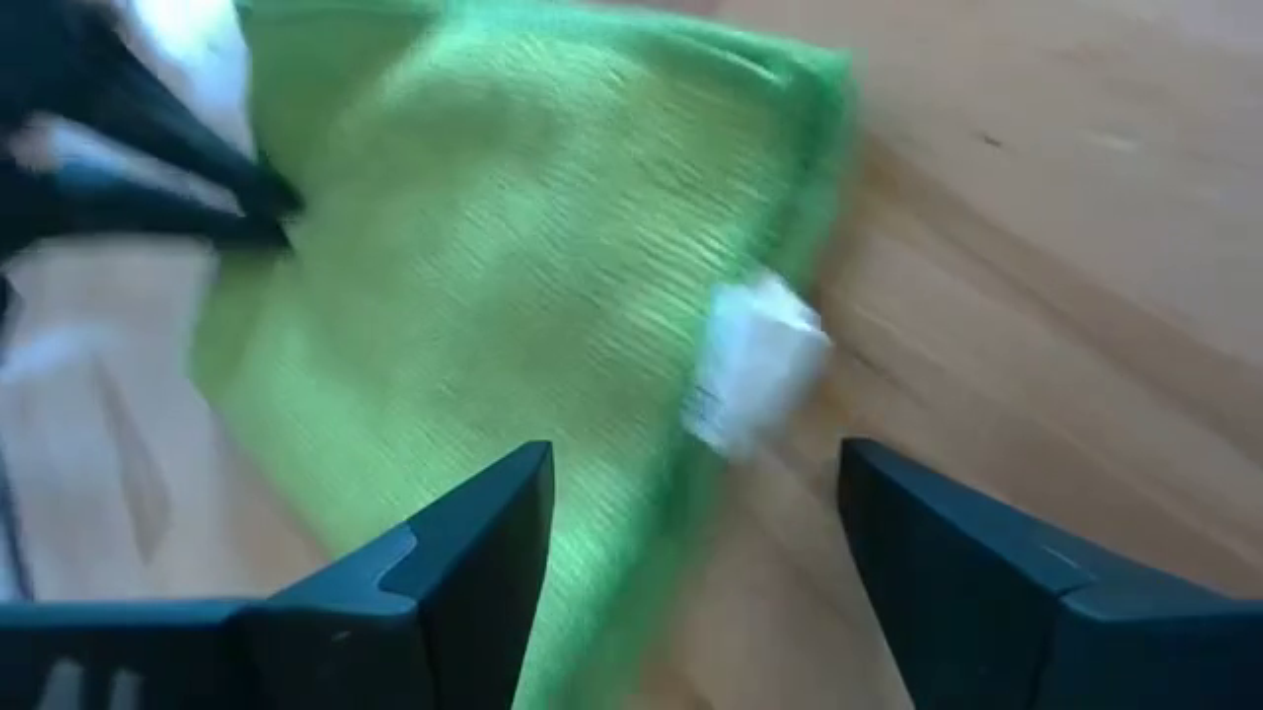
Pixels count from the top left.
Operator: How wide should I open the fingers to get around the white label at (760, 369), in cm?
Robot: about 2.2 cm
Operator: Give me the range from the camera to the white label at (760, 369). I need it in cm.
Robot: about 11.5 cm
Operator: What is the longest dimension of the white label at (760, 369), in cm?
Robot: about 3.2 cm
